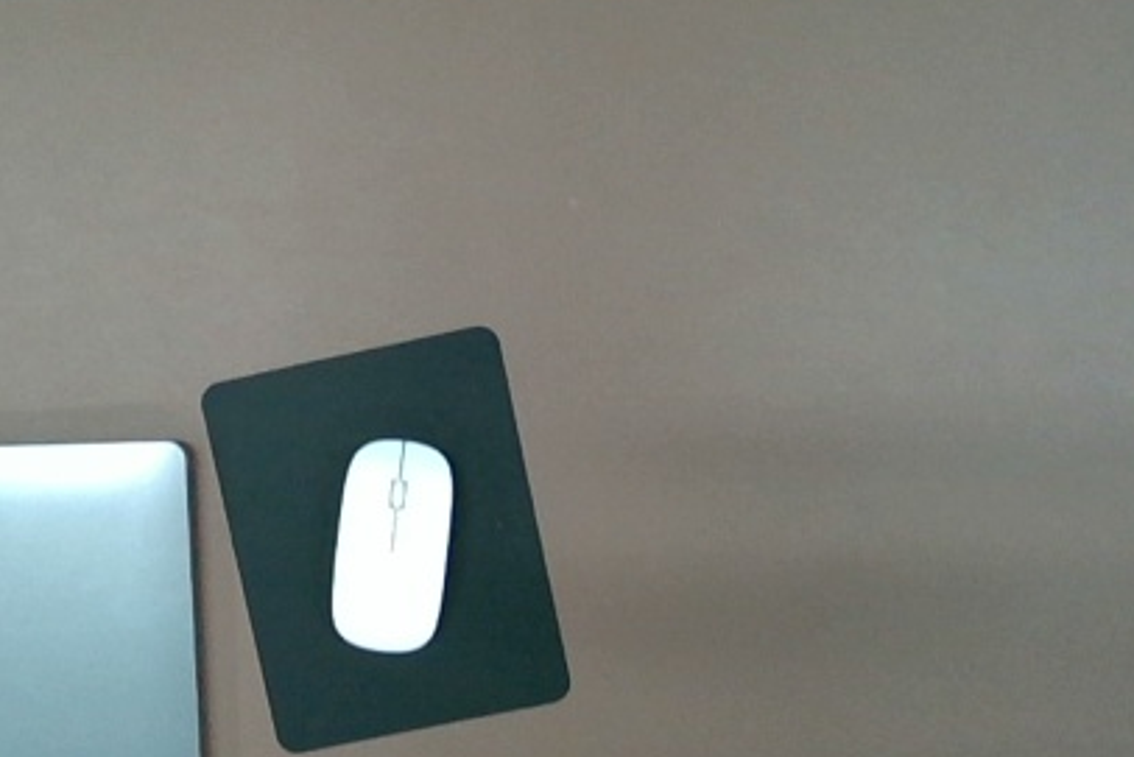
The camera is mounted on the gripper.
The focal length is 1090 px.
Operator: Is the mouse near (389, 565) more than 11 cm in width? Yes or no?
Robot: No.
Operator: Longest side of the mouse near (389, 565) — how long? Answer in cm. A rough figure will do. Number only.
Robot: 11
